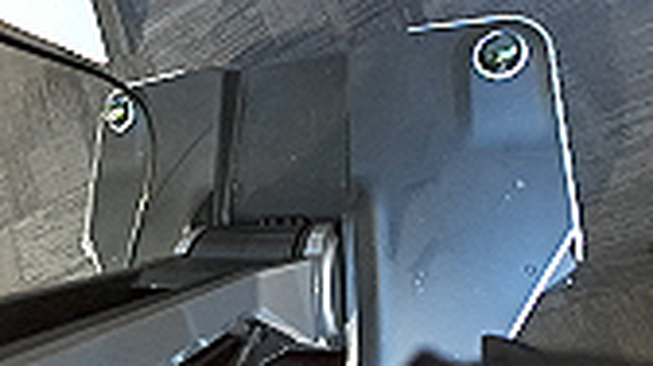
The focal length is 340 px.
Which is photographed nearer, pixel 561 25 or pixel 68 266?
pixel 561 25

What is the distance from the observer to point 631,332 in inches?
22.03

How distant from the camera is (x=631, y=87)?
0.570 metres

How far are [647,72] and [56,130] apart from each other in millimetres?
1322

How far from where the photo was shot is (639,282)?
22.16 inches

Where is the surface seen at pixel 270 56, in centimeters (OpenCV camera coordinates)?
(-10.6, -29.1, 76.2)

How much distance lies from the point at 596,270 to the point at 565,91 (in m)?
0.317

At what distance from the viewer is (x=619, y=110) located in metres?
0.576

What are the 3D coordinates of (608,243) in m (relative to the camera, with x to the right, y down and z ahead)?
(0.502, 0.099, 0.580)

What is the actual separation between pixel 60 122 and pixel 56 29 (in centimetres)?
31.7

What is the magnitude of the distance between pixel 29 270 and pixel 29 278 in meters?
0.021

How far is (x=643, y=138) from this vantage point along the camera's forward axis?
1.861ft

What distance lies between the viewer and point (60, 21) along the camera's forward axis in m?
0.716

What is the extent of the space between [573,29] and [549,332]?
54.0cm

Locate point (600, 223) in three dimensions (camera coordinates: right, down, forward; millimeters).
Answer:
(493, 66, 585)

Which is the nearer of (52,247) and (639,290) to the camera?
(639,290)

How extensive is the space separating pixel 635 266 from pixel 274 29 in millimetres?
822

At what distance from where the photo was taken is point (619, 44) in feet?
1.880

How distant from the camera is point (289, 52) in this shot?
0.748m

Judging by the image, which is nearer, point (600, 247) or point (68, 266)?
point (600, 247)

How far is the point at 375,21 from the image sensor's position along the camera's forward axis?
0.698 m
